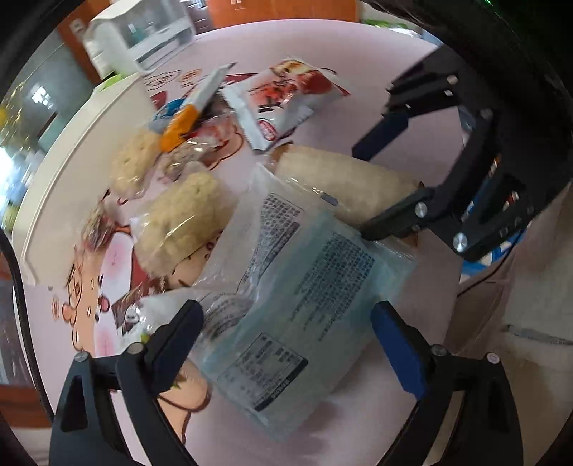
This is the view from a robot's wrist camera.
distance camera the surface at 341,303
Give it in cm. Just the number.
12.2

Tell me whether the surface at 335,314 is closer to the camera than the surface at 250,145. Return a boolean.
true

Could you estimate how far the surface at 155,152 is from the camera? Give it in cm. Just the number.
21.2

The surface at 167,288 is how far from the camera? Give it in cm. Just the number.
16.3

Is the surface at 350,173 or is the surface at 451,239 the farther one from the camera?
surface at 350,173

